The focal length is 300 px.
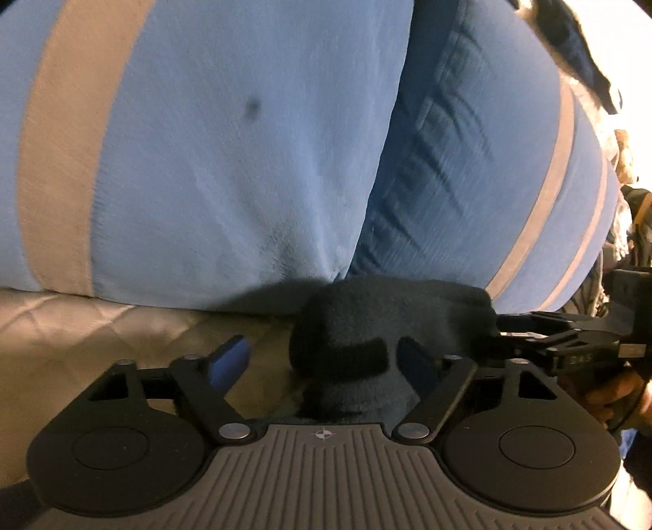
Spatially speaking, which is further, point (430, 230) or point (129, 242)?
point (430, 230)

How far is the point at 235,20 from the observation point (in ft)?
0.32

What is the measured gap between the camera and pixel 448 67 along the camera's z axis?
0.545 feet

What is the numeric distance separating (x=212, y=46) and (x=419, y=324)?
187 mm

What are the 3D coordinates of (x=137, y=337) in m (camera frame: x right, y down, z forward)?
(-0.118, 0.042, 0.162)

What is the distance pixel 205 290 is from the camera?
16.9 centimetres

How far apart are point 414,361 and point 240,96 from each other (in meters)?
0.14

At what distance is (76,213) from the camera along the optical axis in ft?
0.34

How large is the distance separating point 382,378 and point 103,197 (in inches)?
6.30

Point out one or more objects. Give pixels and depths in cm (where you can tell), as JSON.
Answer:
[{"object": "dark garment", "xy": [391, 326]}, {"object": "quilted cover", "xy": [102, 326], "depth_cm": 15.2}]

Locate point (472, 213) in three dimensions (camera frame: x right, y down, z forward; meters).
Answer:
(0.129, -0.050, 0.236)

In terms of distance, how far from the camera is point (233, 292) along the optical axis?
178 mm

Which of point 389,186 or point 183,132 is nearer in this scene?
point 183,132

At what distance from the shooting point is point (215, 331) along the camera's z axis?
19.3 cm

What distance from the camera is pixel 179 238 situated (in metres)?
0.14

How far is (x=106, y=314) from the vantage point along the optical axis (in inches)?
6.21

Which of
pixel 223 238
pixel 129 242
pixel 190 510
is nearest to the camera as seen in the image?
pixel 190 510

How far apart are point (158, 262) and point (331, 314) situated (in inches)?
3.80
